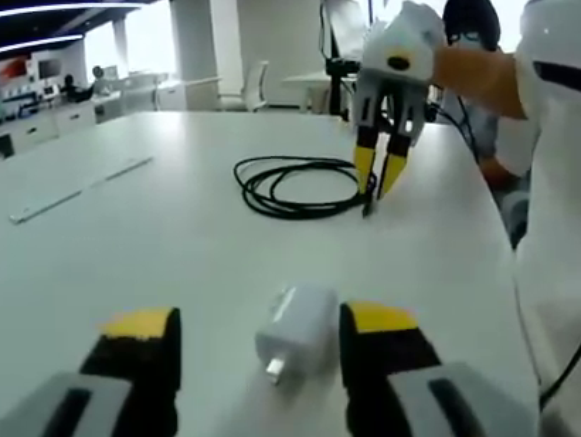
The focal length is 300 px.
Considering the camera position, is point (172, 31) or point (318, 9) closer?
point (318, 9)

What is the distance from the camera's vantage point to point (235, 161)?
0.49m

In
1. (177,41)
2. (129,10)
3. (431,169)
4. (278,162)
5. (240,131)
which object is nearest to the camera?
(431,169)

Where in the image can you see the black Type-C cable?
(294,185)

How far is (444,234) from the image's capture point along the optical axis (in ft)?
0.91

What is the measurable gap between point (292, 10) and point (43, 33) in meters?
5.54

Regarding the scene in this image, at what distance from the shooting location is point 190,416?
13.4cm

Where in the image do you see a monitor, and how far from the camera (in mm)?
[340, 21], 790 mm

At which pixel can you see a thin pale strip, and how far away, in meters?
[71,197], 0.375 meters

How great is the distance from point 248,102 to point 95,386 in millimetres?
3189

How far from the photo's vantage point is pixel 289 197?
36.7 cm

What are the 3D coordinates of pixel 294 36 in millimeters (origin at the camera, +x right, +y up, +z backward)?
(123, 2839, -4071)

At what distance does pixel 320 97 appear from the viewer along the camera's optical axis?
2173 mm

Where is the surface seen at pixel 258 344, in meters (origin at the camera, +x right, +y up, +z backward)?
(-0.016, -0.070, -0.155)

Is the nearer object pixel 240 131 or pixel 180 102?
pixel 240 131

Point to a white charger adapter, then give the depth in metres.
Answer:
(296, 327), 0.154 metres

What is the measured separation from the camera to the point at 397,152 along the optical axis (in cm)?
28.6

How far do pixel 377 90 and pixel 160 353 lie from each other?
309mm

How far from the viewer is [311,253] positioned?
0.886ft

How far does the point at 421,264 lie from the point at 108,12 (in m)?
6.80

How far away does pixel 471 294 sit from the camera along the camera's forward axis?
0.671 feet

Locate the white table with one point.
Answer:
(7,284)
